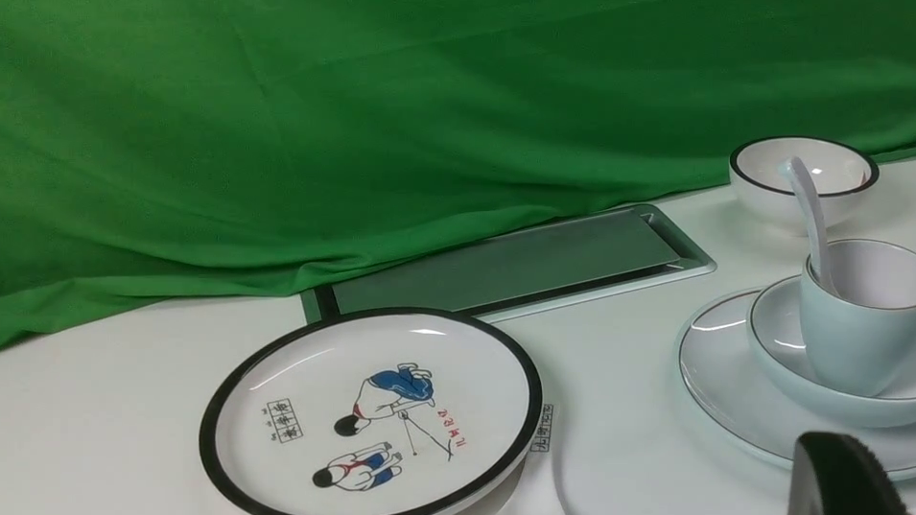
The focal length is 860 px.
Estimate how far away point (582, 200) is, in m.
0.726
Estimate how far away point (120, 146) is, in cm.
57.6
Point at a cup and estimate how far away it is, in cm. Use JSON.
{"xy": [862, 325], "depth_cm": 46.8}
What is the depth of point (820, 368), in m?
0.510
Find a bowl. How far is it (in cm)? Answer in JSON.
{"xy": [841, 167], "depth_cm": 70.8}
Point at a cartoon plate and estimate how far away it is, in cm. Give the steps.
Location: (368, 426)
Edges: (204, 468), (539, 382)
Size in pixels = sqrt((539 - 204)**2 + (468 - 382)**2) = 346 px
Real size ~ 18.5 cm
Depth = focal length * real size / size in pixels = 860 * 18.5 / 346 = 46.0 cm
